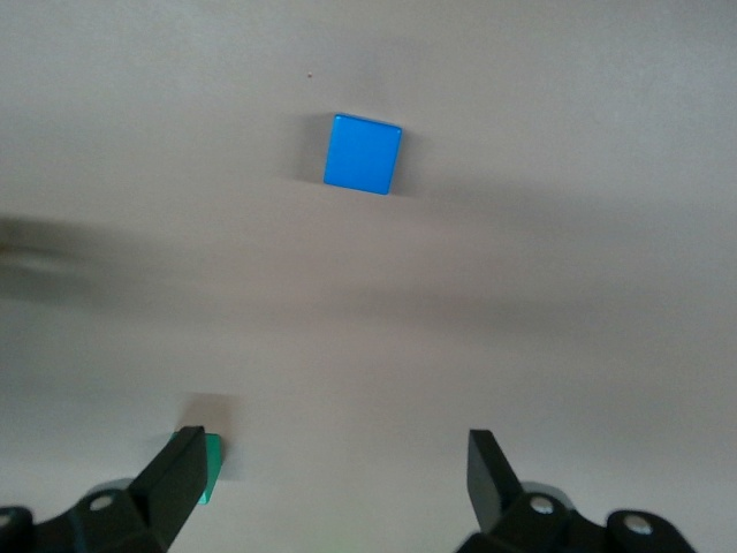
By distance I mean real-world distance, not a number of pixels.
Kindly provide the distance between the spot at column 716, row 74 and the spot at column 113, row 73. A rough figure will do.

around 48 centimeters

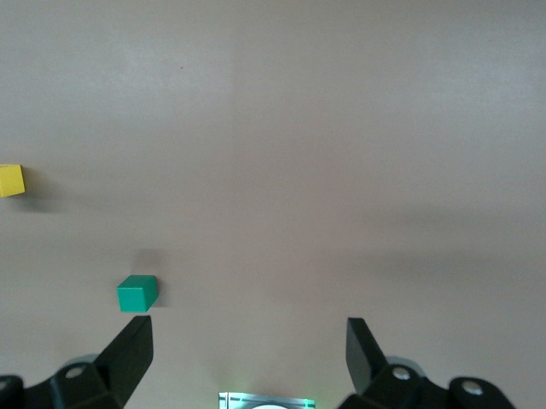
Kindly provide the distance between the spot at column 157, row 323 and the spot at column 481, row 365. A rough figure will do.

around 64 centimeters

